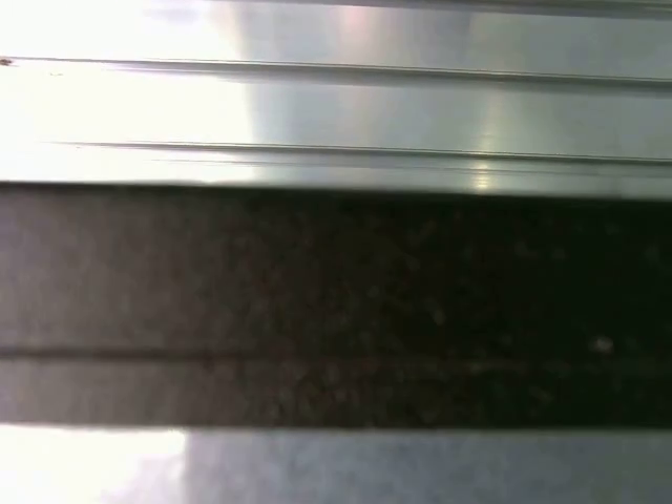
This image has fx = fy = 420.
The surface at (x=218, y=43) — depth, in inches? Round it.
8 inches
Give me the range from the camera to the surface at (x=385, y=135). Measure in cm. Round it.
20 centimeters
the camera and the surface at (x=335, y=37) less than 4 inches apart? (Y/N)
N
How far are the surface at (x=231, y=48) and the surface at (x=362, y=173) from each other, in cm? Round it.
9 centimeters
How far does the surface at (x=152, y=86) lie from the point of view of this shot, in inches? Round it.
8 inches
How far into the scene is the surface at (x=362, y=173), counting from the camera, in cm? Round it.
20 centimeters
